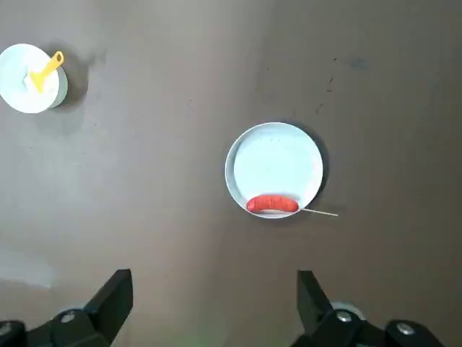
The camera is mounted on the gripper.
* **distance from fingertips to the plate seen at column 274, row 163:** 40.0 cm
